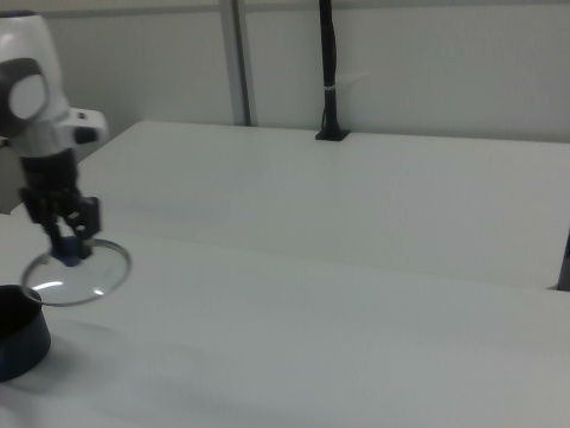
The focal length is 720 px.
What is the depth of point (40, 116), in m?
0.94
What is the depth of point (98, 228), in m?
1.05
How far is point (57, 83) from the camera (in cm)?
94.6
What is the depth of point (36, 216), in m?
1.09
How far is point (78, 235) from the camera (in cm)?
105.0
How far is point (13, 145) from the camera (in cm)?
96.8
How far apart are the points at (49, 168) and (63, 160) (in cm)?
2.3
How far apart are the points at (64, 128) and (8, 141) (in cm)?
8.7
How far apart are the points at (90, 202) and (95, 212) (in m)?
0.02
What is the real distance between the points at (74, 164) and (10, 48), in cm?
19.3
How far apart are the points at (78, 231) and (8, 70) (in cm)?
27.0
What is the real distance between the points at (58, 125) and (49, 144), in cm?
2.9
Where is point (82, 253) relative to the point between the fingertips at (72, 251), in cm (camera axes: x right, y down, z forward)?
2.1, 0.3, -3.1
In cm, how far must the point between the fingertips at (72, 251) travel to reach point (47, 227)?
5.3
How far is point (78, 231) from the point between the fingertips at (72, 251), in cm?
6.5
